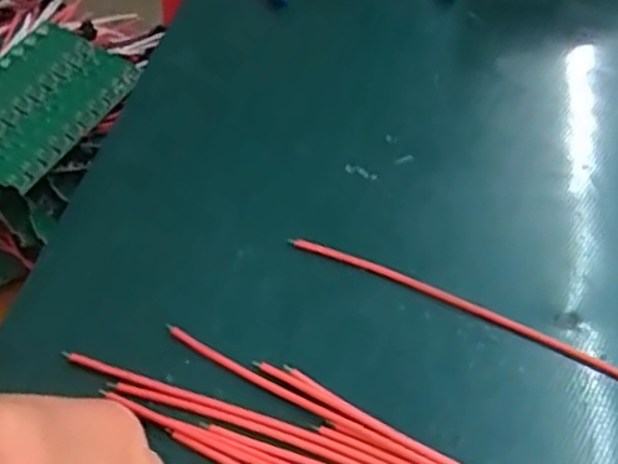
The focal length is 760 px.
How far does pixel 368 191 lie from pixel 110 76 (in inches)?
14.95

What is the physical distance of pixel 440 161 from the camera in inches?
12.41

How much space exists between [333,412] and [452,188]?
0.389 ft

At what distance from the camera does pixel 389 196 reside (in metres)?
0.293

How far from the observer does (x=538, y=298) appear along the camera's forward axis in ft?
0.829

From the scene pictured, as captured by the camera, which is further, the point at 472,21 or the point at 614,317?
the point at 472,21

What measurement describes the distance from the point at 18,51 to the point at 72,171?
11.3 cm

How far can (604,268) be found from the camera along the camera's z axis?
0.264 meters

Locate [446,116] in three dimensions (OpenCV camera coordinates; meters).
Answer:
(0.061, -0.050, 0.337)

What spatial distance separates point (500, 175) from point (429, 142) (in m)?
0.033

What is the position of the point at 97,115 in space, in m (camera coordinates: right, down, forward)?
(-0.155, -0.085, 0.607)

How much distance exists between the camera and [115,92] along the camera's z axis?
2.003 ft

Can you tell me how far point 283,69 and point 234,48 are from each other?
2.8cm

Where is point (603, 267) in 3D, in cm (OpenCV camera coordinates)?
(10.6, 1.2, 26.4)

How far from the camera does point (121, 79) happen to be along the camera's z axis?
24.14 inches

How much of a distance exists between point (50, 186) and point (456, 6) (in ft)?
1.142

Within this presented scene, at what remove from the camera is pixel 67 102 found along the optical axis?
60.9 cm

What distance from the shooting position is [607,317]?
0.822 ft

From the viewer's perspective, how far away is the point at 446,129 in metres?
0.332
